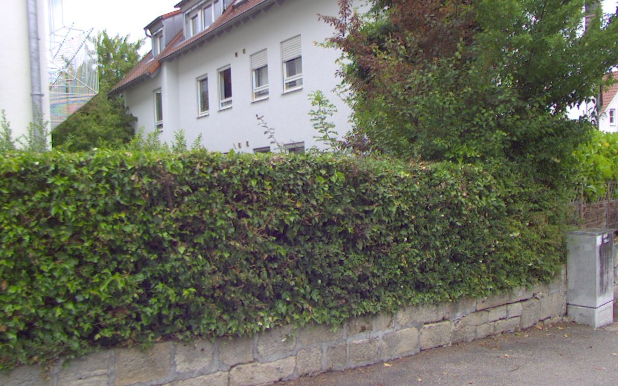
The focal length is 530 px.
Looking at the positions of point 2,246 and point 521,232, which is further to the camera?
point 521,232

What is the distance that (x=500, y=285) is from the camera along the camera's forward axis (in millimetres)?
5646

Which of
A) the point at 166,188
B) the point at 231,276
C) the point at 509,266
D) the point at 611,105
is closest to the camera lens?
the point at 166,188

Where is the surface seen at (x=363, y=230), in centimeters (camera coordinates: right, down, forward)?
(44, 30, 446)

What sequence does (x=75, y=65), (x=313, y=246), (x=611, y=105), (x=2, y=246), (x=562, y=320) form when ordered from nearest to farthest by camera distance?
1. (x=2, y=246)
2. (x=313, y=246)
3. (x=562, y=320)
4. (x=75, y=65)
5. (x=611, y=105)

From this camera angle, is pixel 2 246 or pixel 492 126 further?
pixel 492 126

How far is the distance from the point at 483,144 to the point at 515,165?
60 centimetres

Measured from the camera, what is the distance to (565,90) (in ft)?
21.4

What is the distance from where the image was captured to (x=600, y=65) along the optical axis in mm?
6404

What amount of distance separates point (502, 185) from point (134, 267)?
4056mm

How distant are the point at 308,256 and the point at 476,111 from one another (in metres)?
2.71

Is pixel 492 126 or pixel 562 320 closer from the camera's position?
pixel 492 126

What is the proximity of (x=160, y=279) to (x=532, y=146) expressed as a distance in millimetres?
4631

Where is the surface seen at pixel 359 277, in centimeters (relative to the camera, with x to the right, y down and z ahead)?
(42, 69, 454)

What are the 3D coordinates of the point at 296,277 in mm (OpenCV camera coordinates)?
(-100, 636, 4114)

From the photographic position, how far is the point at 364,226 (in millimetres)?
4435

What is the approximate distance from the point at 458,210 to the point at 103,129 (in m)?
18.1

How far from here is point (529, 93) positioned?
633 centimetres

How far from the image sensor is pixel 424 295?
493cm

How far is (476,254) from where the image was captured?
5481 mm

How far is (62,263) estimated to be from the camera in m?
2.95

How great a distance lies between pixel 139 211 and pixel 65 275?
567mm

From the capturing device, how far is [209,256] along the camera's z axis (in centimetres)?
349
